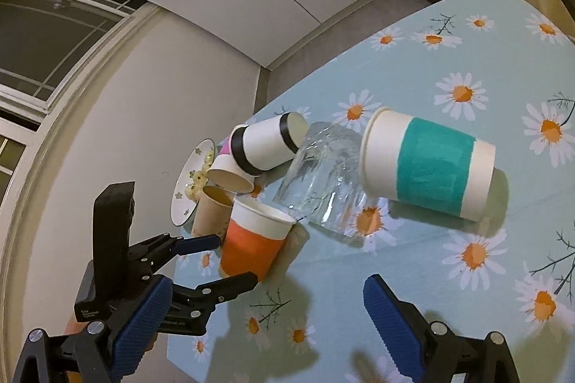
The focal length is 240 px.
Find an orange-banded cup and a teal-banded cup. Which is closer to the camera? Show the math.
Orange-banded cup: at (258, 230), depth ≈ 24.4 cm
Teal-banded cup: at (414, 160), depth ≈ 12.8 cm
Comparison: 12.8 < 24.4
Closer to the camera: teal-banded cup
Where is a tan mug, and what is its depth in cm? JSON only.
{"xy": [214, 208], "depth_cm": 34.2}
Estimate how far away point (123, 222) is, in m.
0.156
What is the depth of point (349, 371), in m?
0.170
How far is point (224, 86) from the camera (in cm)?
118.9
